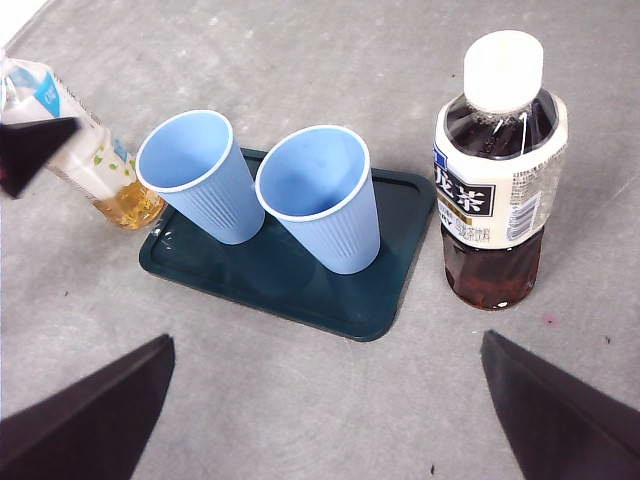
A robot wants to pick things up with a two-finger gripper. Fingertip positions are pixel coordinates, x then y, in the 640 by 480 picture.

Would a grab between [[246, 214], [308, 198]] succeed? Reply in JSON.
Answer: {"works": true}

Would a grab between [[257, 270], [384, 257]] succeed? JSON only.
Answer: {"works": false, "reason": "slips"}

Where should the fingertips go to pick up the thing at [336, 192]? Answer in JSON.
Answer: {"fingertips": [[265, 221], [384, 193]]}

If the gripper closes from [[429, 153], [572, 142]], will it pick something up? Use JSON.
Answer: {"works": false, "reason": "slips"}

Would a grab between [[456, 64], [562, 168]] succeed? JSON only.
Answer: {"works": true}

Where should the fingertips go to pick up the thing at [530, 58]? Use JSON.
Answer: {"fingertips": [[433, 105], [569, 97]]}

